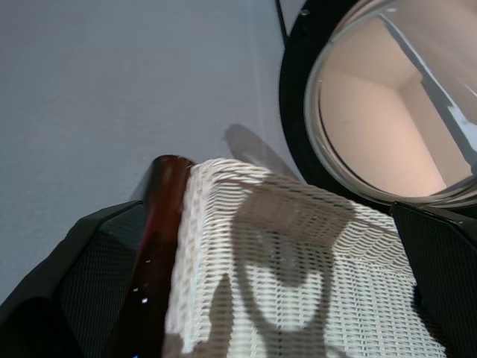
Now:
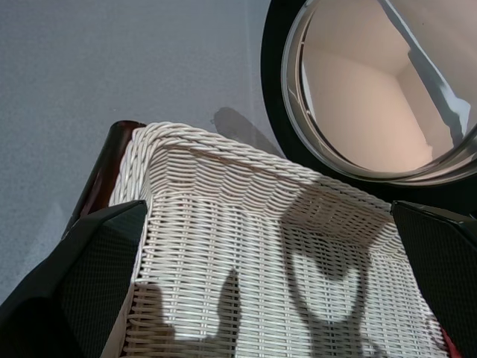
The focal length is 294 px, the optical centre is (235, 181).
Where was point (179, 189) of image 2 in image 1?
[224, 217]
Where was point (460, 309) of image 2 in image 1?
on the gripper
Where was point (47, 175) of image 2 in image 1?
[68, 193]
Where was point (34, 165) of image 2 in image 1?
[56, 184]
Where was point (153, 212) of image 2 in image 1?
[202, 239]
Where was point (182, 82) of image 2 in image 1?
[194, 100]
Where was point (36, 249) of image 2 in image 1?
hidden
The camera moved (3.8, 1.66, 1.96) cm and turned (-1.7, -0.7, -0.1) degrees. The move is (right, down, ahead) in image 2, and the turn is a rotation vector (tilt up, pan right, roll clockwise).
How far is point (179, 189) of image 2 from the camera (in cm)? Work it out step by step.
Same point in image 1: (224, 217)
Lens distortion: small
With the camera's turn undone = (224, 217) rotated by (1.7, 0.7, 0.1) degrees = (228, 208)
Disparity in x = 228 - 179 = 49 px
Pixels from centre = 228 - 235 = -7 px
Depth = (focal length * move right - pixels from centre * move ahead) / disparity = (294 * 3.8 - (-7) * 1.96) / 49 = (1117.2 - (-13.72)) / 49 = 1130.92 / 49 = 23.1 cm
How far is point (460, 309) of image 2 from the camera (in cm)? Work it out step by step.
Same point in image 1: it moves with the camera, so can't triangulate
Depth ~ 7.7 cm
